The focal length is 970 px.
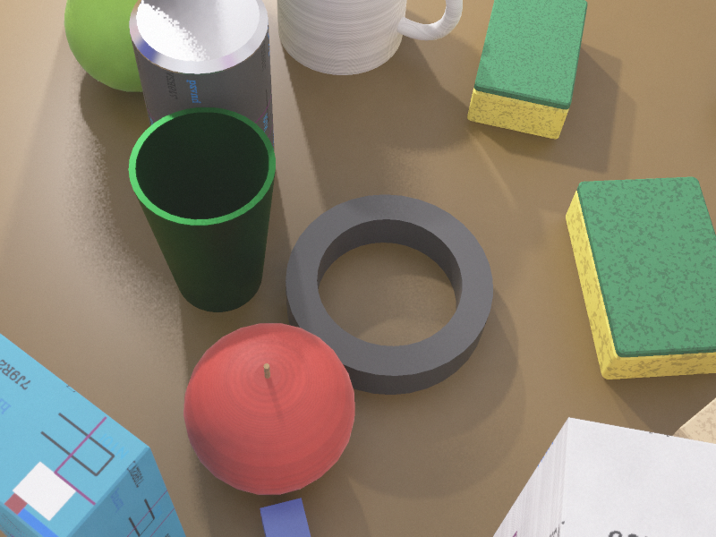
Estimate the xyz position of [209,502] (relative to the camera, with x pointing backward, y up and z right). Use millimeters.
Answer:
(-466, -113, -71)

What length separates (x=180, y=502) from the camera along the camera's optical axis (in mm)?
465

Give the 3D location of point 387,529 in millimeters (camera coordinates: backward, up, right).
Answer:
(-463, -125, 14)

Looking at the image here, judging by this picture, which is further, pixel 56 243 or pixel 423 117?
pixel 423 117

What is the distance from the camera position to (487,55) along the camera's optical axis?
573 mm

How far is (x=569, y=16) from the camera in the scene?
0.592 metres

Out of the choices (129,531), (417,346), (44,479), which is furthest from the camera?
(417,346)

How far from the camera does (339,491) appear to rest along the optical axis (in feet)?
1.547

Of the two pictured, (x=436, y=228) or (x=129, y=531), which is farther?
(x=436, y=228)

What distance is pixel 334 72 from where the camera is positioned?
60.3cm

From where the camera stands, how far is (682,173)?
0.579 meters

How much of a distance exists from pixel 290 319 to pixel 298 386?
0.294ft

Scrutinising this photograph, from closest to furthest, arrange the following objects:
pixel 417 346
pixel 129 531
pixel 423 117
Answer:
pixel 129 531 → pixel 417 346 → pixel 423 117

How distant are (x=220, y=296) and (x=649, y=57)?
325 mm

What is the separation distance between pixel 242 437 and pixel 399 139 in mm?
237

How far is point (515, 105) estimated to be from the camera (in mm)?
568

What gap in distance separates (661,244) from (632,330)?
0.185 feet

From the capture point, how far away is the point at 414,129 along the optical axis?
0.586 metres

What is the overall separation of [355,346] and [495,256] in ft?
0.355

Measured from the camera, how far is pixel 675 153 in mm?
586

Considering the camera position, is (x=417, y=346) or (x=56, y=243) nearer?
(x=417, y=346)

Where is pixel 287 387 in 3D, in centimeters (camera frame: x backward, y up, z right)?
(-42.0, -5.1, -3.0)

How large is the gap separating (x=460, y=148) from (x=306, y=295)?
0.487 feet
